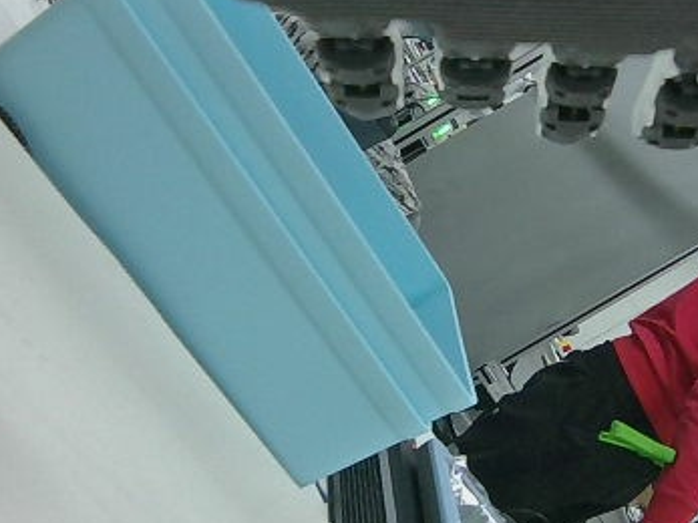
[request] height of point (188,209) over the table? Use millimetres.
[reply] 53 mm.
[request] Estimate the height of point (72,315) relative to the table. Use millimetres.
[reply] 0 mm.
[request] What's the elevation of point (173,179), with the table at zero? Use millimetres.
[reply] 57 mm.
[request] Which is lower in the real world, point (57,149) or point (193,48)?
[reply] Point (57,149).
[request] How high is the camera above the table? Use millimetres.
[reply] 208 mm.
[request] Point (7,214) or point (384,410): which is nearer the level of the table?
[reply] Point (7,214).
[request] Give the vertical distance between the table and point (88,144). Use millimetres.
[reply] 30 mm.
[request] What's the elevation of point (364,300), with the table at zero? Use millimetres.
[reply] 103 mm.
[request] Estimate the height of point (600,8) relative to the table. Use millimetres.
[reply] 224 mm.
